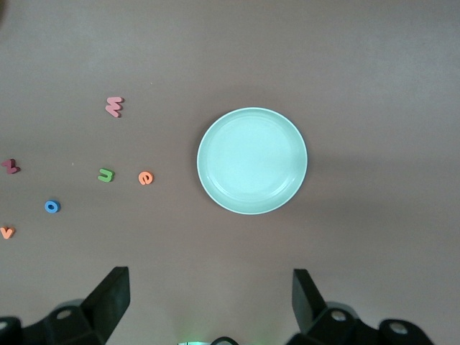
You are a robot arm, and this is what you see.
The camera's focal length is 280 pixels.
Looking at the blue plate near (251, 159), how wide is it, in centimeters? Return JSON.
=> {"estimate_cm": 19.9}
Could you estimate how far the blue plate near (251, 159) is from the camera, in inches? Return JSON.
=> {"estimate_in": 20.5}
